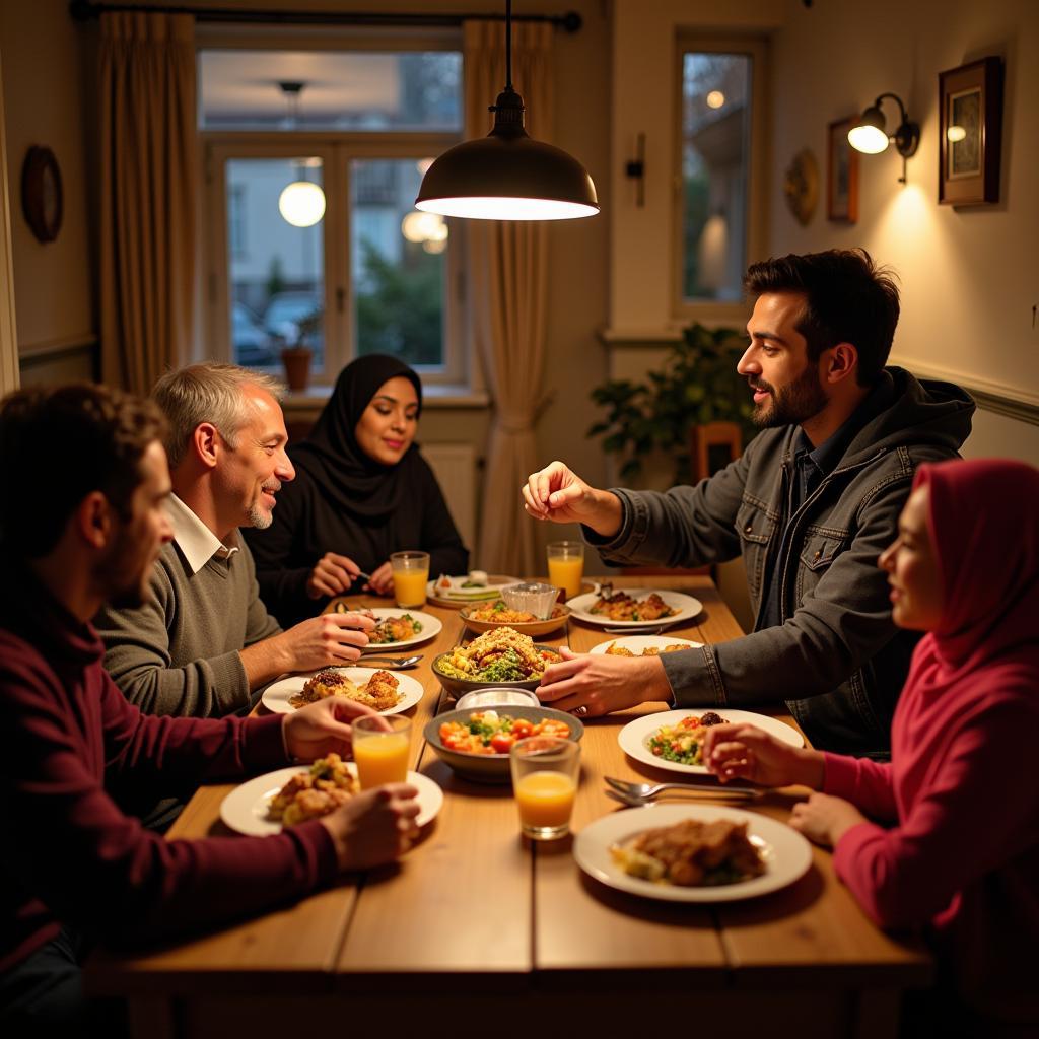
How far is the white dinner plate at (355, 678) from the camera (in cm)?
209.8
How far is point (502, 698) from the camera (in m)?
1.95
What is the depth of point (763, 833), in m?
1.45
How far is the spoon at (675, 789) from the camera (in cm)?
164.4
